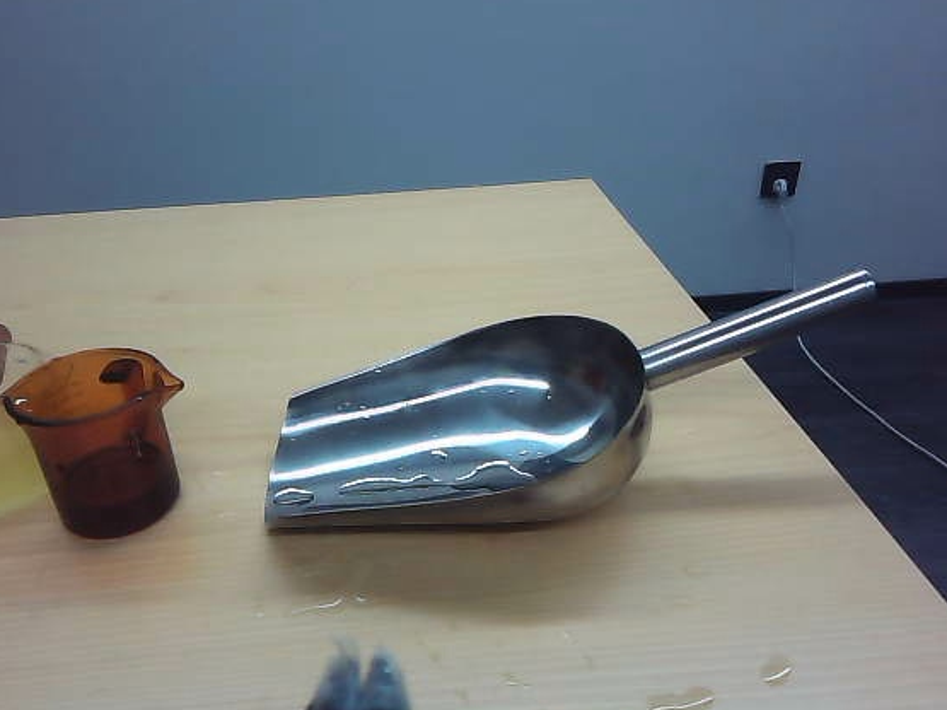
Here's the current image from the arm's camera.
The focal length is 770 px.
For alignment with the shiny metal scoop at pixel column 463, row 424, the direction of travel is right.
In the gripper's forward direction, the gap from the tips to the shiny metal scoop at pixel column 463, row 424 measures 23.0 centimetres.
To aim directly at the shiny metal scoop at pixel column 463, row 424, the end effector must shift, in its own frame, down.
